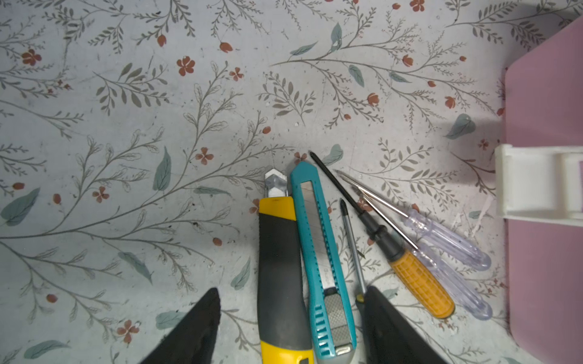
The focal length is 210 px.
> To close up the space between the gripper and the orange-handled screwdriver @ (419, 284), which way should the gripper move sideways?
Right
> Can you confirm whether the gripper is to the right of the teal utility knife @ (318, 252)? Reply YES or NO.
NO
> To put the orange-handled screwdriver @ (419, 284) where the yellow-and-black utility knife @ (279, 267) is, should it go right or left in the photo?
Left
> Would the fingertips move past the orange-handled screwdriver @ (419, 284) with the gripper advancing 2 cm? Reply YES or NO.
NO
